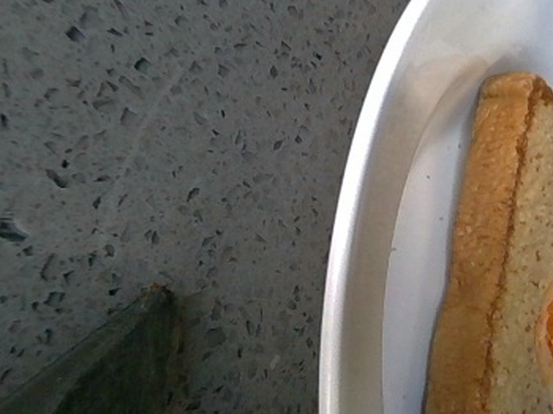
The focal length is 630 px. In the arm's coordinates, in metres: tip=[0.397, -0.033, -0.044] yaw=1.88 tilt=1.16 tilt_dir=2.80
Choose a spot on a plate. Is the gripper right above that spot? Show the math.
Plate: pixel (507, 3)
Where the gripper would land: (369, 312)
Offset right in the image ≈ 0.039 m
Offset up in the image ≈ 0.077 m
Image right, in the arm's axes = (cos(yaw), sin(yaw)) = (cos(1.88), sin(1.88)) = (-0.304, 0.953)
Image up, in the arm's axes = (-sin(yaw), cos(yaw)) = (-0.953, -0.304)
Move = offset right × image right + offset up × image up = 0.039 × (-0.304, 0.953) + 0.077 × (-0.953, -0.304) = (-0.085, 0.014) m
New position = tip + move = (0.397, -0.033) + (-0.085, 0.014) = (0.312, -0.019) m
Length of the move = √((-0.085)² + 0.014²) = 0.086 m
Lined up (within 0.02 m)? 0.086 ≥ 0.02, so no
